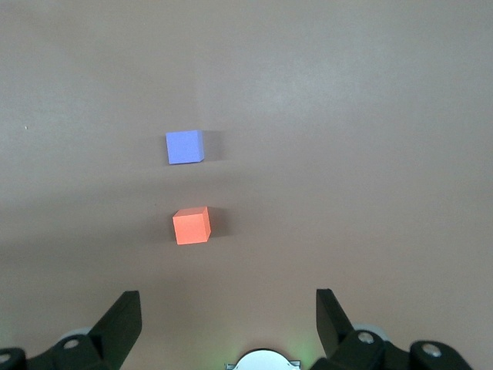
the blue block seen at (x=186, y=146) lateral position vs fingertips (millimeters; count left as positive): +105
tool tip to the blue block seen at (x=186, y=146) along axis (millimeters): 423
